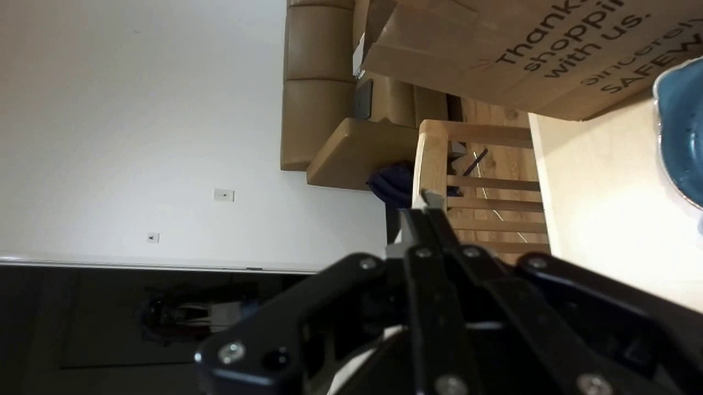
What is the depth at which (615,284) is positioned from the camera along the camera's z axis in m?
0.111

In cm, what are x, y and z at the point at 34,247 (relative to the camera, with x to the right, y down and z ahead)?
(-238.5, 36.4, 300.9)

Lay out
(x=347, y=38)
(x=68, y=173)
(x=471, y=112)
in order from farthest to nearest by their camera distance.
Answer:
1. (x=347, y=38)
2. (x=68, y=173)
3. (x=471, y=112)

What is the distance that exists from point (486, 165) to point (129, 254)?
2727mm

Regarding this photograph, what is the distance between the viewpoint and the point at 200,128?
3553mm

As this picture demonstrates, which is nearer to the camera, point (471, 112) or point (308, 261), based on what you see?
point (471, 112)

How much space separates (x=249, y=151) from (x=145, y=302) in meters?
1.625

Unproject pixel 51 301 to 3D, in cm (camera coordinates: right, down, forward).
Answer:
(-256.0, 87.3, 341.1)

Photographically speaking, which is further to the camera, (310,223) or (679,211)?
(310,223)

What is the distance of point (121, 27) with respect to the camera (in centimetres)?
360.1

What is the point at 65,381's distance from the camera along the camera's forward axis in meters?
3.334

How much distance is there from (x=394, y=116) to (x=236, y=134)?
1.675m

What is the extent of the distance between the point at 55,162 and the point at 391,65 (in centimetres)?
361.2

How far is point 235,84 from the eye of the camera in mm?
3754

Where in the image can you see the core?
(433, 199)

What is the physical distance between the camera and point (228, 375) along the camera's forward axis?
80mm

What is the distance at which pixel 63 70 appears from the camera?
3.376 metres

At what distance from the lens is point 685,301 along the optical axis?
0.455 metres
